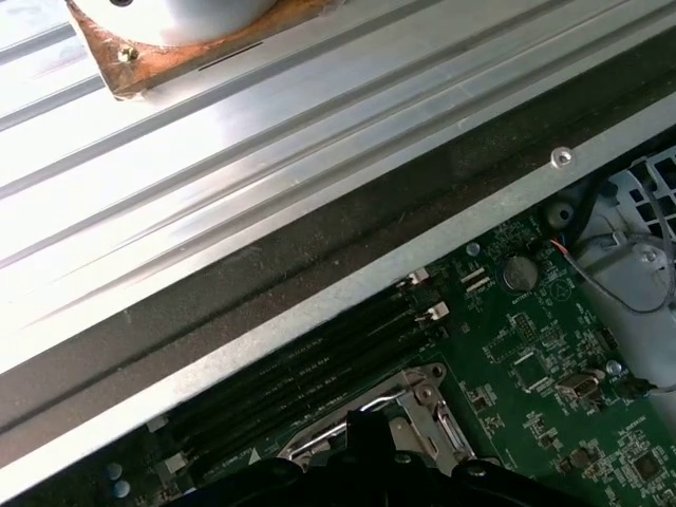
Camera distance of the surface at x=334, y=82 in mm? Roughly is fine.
~265 mm

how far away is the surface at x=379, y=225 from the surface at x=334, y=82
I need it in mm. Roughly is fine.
~217 mm

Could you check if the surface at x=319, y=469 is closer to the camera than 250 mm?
yes

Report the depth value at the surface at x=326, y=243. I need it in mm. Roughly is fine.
~74 mm

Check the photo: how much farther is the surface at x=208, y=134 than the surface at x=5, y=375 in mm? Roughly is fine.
~186 mm

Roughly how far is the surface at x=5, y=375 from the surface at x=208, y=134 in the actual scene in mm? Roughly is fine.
~210 mm

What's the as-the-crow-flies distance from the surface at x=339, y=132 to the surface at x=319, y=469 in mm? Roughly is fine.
~205 mm

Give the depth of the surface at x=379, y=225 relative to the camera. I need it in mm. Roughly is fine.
~76 mm

